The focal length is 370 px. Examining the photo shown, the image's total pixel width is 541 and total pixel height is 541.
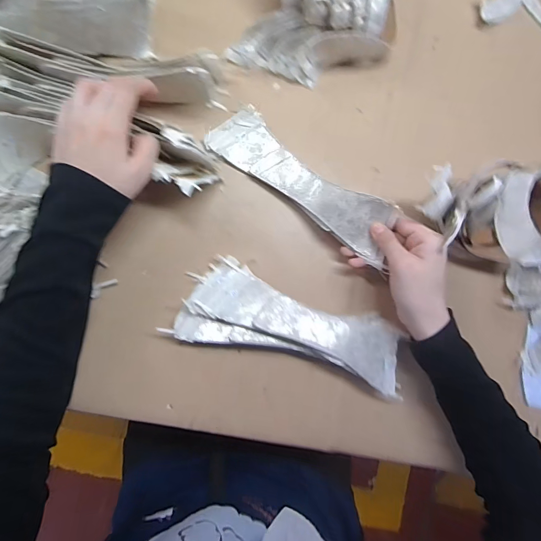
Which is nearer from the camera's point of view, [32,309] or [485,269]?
[32,309]

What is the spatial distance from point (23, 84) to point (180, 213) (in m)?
0.176

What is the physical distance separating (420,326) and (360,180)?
17.9 cm

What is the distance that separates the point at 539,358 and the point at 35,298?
1.765ft

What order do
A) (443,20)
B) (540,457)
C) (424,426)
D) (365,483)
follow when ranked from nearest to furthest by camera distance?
(540,457)
(424,426)
(443,20)
(365,483)

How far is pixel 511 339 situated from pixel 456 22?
1.296ft

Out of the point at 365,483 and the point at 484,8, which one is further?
the point at 365,483

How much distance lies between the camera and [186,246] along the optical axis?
40.1cm

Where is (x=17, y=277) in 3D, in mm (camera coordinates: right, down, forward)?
(-218, 6, 318)

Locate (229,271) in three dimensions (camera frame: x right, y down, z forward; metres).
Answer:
(-0.043, 0.001, 0.393)

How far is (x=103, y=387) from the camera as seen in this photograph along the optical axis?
373 millimetres

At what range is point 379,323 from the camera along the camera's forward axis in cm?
39.8

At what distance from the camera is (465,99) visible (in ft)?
1.498

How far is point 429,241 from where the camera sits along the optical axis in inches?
13.74

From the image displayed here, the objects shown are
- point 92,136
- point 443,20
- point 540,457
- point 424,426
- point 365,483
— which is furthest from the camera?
point 365,483

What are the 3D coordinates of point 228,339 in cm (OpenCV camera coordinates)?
(-4.2, 6.9, 37.0)

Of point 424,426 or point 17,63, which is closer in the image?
point 17,63

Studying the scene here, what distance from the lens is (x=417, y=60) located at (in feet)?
1.479

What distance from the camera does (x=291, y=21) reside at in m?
0.390

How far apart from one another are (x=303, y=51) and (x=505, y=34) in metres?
0.279

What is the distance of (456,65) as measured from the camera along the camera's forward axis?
459 mm

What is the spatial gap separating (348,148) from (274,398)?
0.297 m

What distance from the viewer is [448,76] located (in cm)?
45.8
